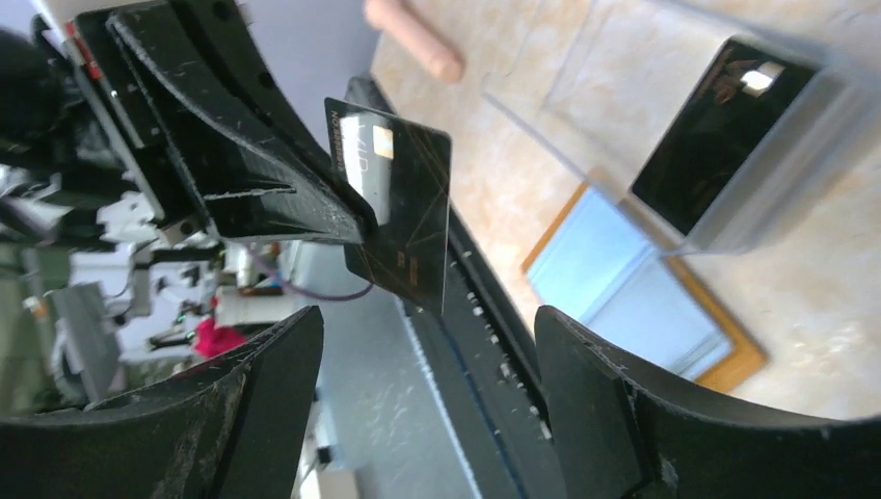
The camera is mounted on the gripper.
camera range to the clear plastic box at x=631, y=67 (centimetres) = 29.4
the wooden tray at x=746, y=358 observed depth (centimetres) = 22.7
